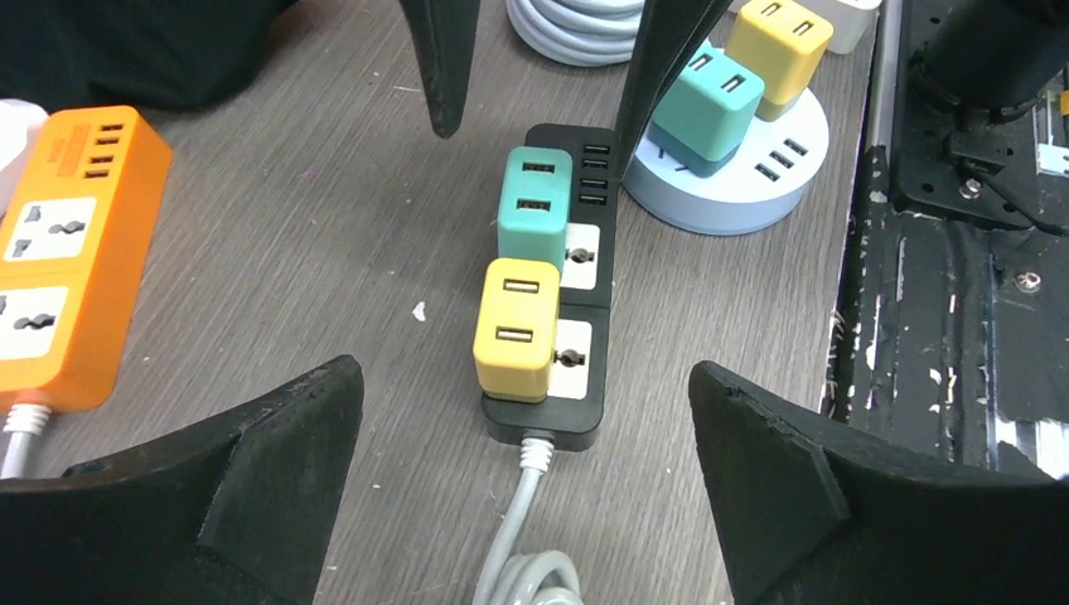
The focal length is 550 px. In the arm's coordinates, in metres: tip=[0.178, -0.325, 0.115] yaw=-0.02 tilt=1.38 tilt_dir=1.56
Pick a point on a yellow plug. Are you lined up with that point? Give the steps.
Yellow plug: at (521, 286)
Spot straight below the gripper: (533, 442)
Gap right in the image ≈ -0.003 m
Gap up in the image ≈ 0.041 m
Image right, in the arm's axes = (cos(yaw), sin(yaw)) = (cos(-0.02), sin(-0.02)) = (1.000, -0.020)
Image up, in the arm's axes = (-sin(yaw), cos(yaw)) = (0.020, 1.000)
Move = gap right * image right + gap up * image up = -0.003 * (1.000, -0.020) + 0.041 * (0.020, 1.000) = (-0.002, 0.041) m
Goal = tip + move = (0.178, -0.325) + (-0.002, 0.041) = (0.176, -0.284) m
Distance to move = sqrt((-0.002)^2 + 0.041^2) = 0.041 m
Lined up (within 0.02 m)? 0.041 >= 0.02, so no
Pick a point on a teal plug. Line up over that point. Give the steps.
Teal plug: at (536, 189)
Spot straight below the gripper: (533, 442)
Gap right in the image ≈ 0.003 m
Gap up in the image ≈ 0.081 m
Image right, in the arm's axes = (cos(yaw), sin(yaw)) = (cos(-0.02), sin(-0.02)) = (1.000, -0.020)
Image up, in the arm's axes = (-sin(yaw), cos(yaw)) = (0.020, 1.000)
Move = gap right * image right + gap up * image up = 0.003 * (1.000, -0.020) + 0.081 * (0.020, 1.000) = (0.005, 0.081) m
Goal = tip + move = (0.178, -0.325) + (0.005, 0.081) = (0.183, -0.244) m
Distance to move = sqrt(0.005^2 + 0.081^2) = 0.081 m
Lined up already (within 0.02 m)? 0.081 >= 0.02, so no
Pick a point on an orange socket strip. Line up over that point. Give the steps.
Orange socket strip: at (80, 223)
Spot straight below the gripper: (533, 442)
Gap right in the image ≈ -0.215 m
Gap up in the image ≈ 0.103 m
Image right, in the arm's axes = (cos(yaw), sin(yaw)) = (cos(-0.02), sin(-0.02)) = (1.000, -0.020)
Image up, in the arm's axes = (-sin(yaw), cos(yaw)) = (0.020, 1.000)
Move = gap right * image right + gap up * image up = -0.215 * (1.000, -0.020) + 0.103 * (0.020, 1.000) = (-0.213, 0.107) m
Goal = tip + move = (0.178, -0.325) + (-0.213, 0.107) = (-0.035, -0.218) m
Distance to move = sqrt((-0.213)^2 + 0.107^2) = 0.238 m
Lined up already (within 0.02 m)? 0.238 >= 0.02, so no
